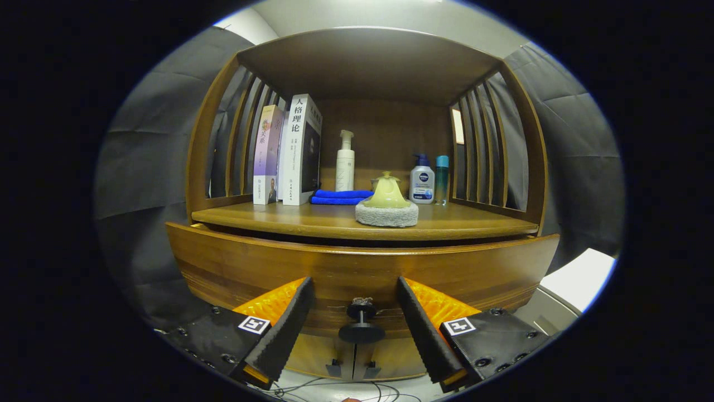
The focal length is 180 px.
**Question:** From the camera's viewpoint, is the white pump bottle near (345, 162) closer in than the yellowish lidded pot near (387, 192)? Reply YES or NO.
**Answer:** NO

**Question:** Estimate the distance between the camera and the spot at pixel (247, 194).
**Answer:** 34.4 centimeters

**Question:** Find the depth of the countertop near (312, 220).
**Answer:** 21.0 centimeters

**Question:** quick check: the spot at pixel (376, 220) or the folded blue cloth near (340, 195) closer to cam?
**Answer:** the spot at pixel (376, 220)

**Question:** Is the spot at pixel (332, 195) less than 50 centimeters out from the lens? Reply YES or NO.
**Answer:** YES

